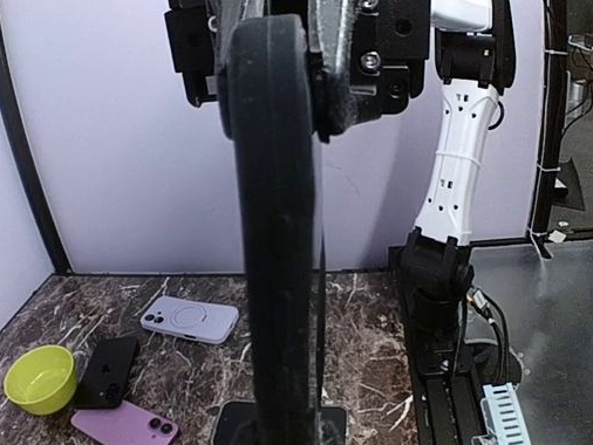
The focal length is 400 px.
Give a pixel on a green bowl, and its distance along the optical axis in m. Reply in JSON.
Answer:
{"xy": [39, 380], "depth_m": 0.469}

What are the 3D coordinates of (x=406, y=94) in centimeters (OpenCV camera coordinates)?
(4.3, -5.0, 14.8)

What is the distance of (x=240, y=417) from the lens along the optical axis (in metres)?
0.430

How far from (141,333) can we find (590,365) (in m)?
0.657

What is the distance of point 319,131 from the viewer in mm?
80

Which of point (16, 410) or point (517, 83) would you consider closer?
point (16, 410)

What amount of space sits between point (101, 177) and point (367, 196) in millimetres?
512

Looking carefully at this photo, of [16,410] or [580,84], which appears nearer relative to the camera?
[16,410]

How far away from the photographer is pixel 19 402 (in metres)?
0.392

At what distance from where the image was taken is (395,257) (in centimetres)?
70.7

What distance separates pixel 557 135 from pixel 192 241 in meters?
0.704

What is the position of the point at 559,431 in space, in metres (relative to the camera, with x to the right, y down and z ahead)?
(0.299, 0.233, 0.344)

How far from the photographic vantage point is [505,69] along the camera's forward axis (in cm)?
39.6

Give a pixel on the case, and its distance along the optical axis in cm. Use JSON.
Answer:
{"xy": [125, 432], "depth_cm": 40.8}

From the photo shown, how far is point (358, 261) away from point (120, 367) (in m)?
0.466

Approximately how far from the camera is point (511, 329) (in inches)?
19.75

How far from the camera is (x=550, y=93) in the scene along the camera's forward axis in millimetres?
553

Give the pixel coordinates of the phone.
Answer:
[333, 420]

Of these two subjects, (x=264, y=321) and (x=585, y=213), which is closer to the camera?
(x=264, y=321)

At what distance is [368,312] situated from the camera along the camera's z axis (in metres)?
0.586
